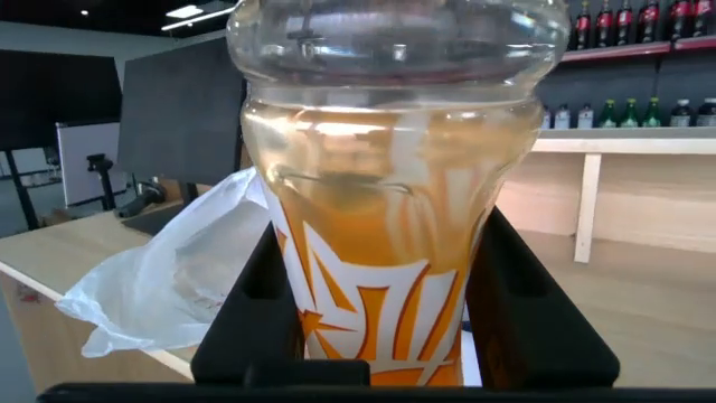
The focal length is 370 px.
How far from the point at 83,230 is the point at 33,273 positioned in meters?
0.220

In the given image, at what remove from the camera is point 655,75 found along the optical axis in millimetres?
1771

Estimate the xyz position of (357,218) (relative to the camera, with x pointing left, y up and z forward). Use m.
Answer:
(0.000, -0.003, 0.070)

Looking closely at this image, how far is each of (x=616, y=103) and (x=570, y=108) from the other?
0.696ft

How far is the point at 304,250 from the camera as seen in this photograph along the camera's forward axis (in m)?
0.077

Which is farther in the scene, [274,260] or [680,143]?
[680,143]

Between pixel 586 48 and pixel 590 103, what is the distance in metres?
0.320

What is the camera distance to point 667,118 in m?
1.799

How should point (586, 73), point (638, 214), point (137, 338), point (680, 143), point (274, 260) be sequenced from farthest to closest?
1. point (586, 73)
2. point (638, 214)
3. point (680, 143)
4. point (137, 338)
5. point (274, 260)

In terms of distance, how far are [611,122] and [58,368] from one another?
231.2cm

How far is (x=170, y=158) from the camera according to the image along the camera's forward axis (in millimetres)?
776

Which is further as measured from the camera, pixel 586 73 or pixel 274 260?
pixel 586 73

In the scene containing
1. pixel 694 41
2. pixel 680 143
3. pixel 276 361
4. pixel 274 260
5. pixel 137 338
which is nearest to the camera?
pixel 276 361

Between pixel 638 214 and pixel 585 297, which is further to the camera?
pixel 638 214

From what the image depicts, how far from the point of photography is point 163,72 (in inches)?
31.64

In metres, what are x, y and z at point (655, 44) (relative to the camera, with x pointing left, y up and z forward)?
(-1.301, 0.697, 1.593)

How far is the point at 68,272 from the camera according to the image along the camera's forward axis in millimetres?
617

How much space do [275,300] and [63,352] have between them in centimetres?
115.1

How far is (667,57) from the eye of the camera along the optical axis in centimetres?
171.7

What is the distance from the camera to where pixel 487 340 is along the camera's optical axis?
0.287 feet

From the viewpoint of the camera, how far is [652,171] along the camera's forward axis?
520mm

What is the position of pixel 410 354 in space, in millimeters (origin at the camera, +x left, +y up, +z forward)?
(-13, -35, 87)

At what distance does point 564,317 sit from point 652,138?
51.9 centimetres
